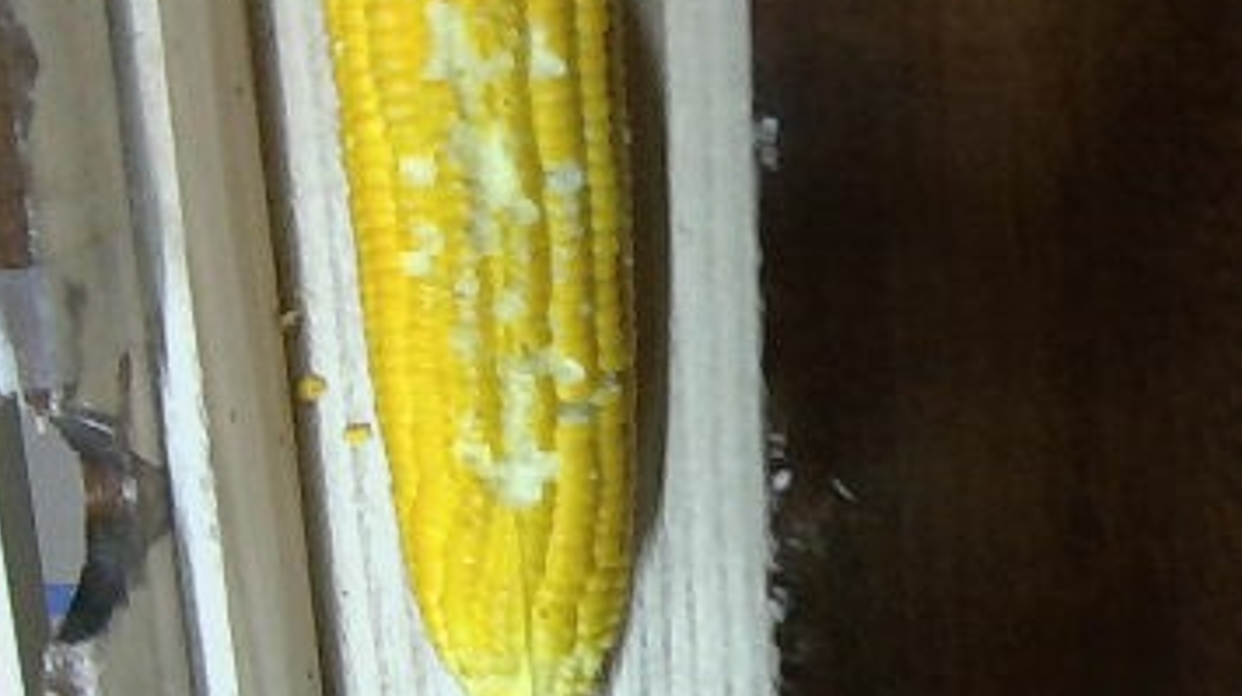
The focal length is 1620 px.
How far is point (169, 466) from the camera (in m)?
0.298
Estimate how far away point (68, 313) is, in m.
0.267
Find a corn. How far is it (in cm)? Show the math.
Pixel: (470, 22)
Endpoints: (364, 324), (628, 292)
Apparent size = sqrt((628 - 364)**2 + (324 - 292)**2) = 266 px
Actual size ~ 4.7 cm
Depth = focal length * actual size / apparent size = 1620 * 4.7 / 266 = 28.6 cm
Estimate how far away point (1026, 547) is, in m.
0.245
